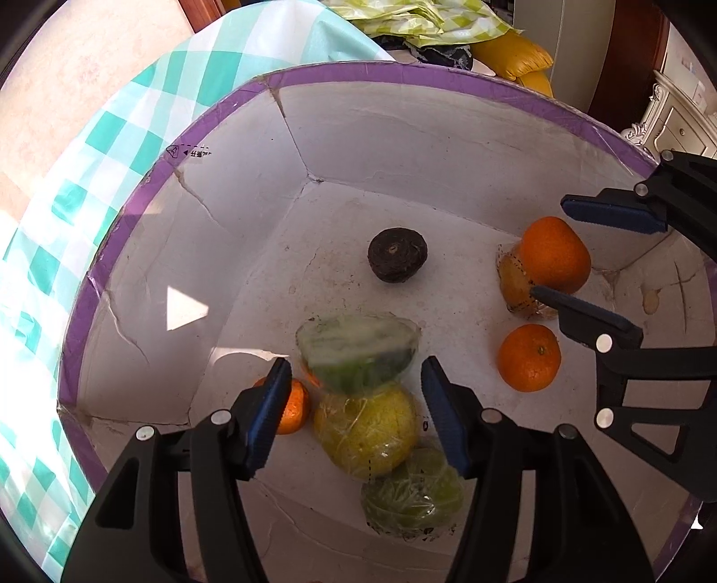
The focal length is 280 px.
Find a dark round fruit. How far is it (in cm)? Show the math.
Position in the image: (397, 260)
Endpoints: (375, 275), (417, 232)
Span in pixels = sqrt((417 - 375)**2 + (275 - 232)**2) = 60 px
Actual span ~ 4.0 cm
Depth = focal length * actual span / span in pixels = 280 * 4.0 / 60 = 18.7 cm
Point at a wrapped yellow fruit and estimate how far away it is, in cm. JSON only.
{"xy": [365, 433], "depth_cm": 12.0}
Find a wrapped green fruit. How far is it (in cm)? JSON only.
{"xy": [412, 493], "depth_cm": 10.9}
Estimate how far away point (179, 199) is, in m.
0.136
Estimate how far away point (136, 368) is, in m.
0.126
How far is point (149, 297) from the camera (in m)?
0.132
